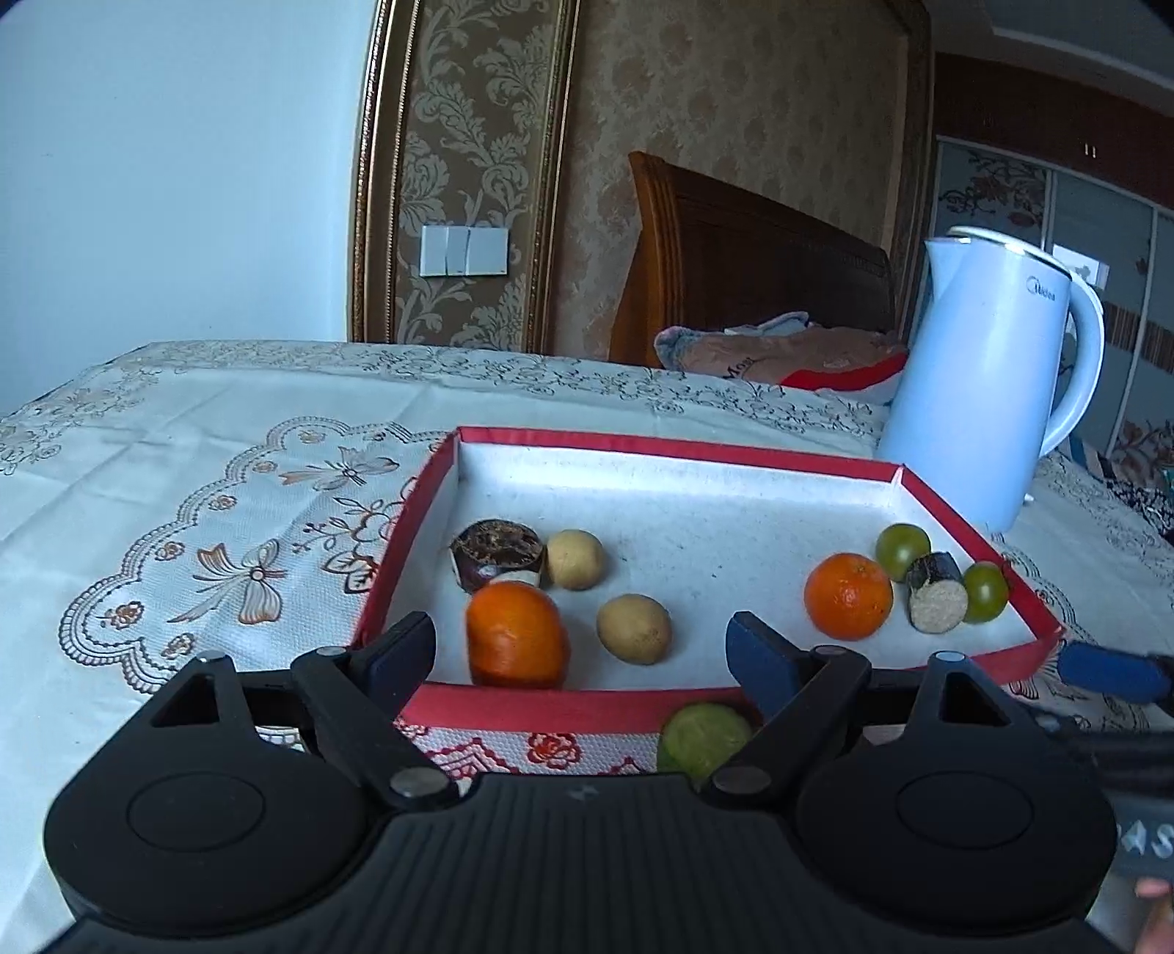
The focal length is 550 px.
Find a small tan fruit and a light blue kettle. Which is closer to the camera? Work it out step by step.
Small tan fruit: pixel (633, 627), depth: about 20.7 cm
Light blue kettle: pixel (972, 419), depth: about 34.8 cm
Comparison: 20.7 < 34.8
Answer: small tan fruit
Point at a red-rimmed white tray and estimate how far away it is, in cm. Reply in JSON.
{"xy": [715, 531], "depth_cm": 31.5}
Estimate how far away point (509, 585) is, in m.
0.186
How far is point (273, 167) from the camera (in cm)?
66.7
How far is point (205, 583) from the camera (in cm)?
22.1
